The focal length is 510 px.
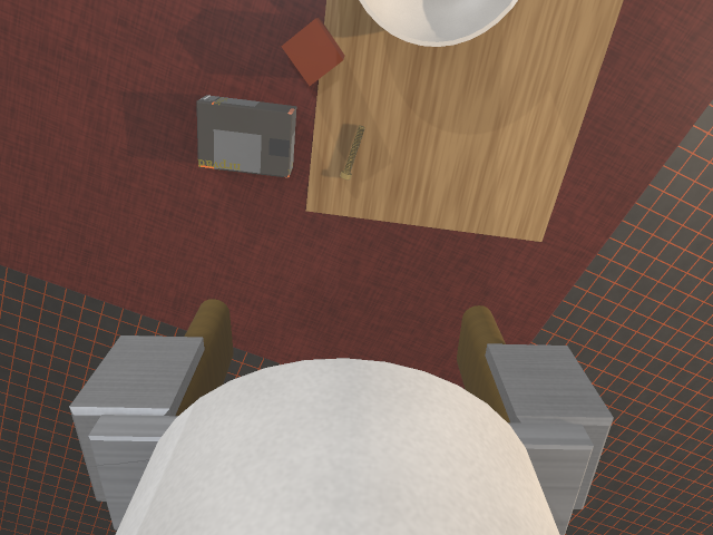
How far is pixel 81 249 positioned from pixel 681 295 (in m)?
1.526

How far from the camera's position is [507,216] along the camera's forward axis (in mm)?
444

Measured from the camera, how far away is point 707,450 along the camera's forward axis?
1717mm

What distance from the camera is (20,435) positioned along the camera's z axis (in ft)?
5.591

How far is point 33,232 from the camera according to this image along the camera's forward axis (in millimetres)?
454

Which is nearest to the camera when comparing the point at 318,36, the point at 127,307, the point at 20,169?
the point at 318,36

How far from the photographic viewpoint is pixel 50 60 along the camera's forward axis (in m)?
0.388

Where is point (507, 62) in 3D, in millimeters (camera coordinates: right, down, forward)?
(115, -155, 386)

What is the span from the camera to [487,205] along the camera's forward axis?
43.9cm

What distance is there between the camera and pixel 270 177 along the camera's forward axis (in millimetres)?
429

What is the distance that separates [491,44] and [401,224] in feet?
0.521

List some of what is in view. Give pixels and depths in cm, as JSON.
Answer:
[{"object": "block", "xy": [313, 51], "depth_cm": 34.8}, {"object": "box", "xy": [245, 136], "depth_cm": 38.4}, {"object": "bolt", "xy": [353, 153], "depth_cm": 41.1}]

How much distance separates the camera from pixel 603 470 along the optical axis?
5.792 ft

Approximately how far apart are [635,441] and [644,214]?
2.740 feet

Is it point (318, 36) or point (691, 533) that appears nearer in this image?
point (318, 36)

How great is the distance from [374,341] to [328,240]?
11.9 centimetres

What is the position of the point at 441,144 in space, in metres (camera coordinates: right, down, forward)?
(0.070, -0.101, 0.415)

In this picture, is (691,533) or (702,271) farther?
(691,533)
